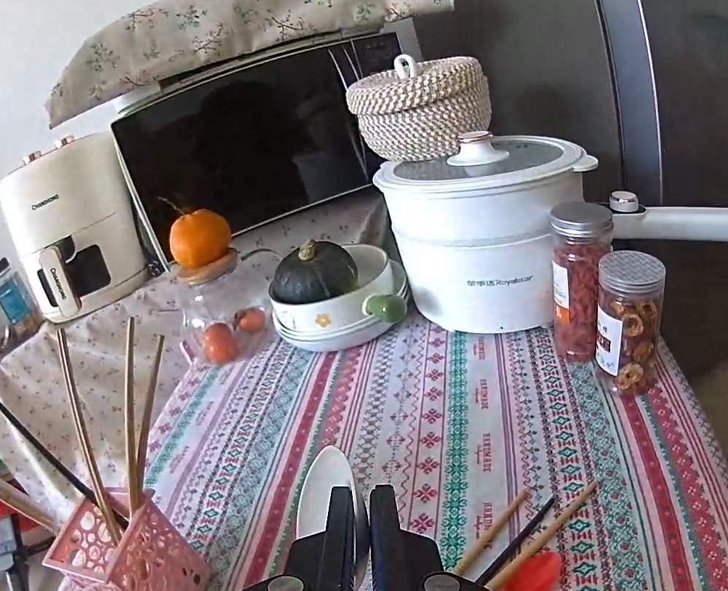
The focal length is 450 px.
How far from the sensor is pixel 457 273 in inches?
17.16

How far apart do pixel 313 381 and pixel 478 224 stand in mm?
239

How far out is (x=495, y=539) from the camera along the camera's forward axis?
0.264m

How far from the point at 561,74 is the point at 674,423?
0.514m

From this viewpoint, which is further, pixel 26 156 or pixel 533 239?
pixel 26 156

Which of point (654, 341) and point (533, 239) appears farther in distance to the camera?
point (533, 239)

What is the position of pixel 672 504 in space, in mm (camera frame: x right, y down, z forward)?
(222, 136, 237)

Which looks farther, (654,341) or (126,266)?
(126,266)

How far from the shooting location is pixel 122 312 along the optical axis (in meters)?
0.672

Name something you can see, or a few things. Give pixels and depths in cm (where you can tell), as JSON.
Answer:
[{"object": "squash", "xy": [333, 288], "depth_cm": 50.3}, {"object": "pink holder", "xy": [129, 557], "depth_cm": 21.7}, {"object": "white spoon", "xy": [322, 485]}, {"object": "white pot", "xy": [478, 252], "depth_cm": 41.3}, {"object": "red spoon", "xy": [533, 572], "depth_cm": 22.4}, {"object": "orange", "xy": [201, 237], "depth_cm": 52.4}]

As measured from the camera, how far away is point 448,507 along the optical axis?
0.302 meters

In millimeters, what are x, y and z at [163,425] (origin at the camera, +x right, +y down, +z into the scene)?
(-239, 146, 477)

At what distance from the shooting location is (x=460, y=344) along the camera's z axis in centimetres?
47.6

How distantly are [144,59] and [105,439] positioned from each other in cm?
64.2

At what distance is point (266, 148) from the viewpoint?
2.070ft

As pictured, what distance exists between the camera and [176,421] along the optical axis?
478 mm

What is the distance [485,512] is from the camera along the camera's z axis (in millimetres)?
287

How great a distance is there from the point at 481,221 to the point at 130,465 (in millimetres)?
343
